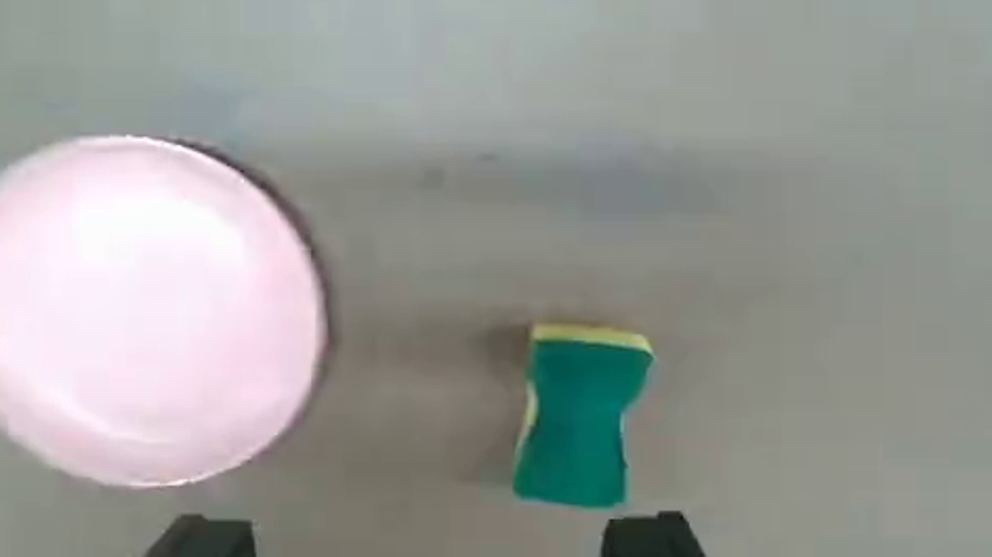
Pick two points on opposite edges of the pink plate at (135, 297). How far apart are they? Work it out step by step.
Physical size ≈ 19.9 cm
Edge pixels: (134, 137), (134, 484)
Apparent size = 484 − 137 = 347 px
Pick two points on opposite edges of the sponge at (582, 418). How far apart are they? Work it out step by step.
Physical size ≈ 9.9 cm
Edge pixels: (572, 503), (594, 328)
Apparent size = √((594 − 572)² + (503 − 328)²) = 176 px
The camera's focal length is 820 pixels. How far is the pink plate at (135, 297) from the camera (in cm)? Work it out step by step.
Depth = focal length × physical size ÷ apparent size = 820 × 19.9 ÷ 347 = 47.0 cm
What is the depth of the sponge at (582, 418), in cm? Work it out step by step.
Depth = focal length × physical size ÷ apparent size = 820 × 9.9 ÷ 176 = 46.1 cm
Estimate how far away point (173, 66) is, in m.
0.437
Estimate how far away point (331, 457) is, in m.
0.490
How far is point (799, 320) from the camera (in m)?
0.482
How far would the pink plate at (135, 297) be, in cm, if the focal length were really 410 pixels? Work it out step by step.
Depth = focal length × physical size ÷ apparent size = 410 × 19.9 ÷ 347 = 23.5 cm
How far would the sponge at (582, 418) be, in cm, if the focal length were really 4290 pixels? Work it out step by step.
Depth = focal length × physical size ÷ apparent size = 4290 × 9.9 ÷ 176 = 241.3 cm
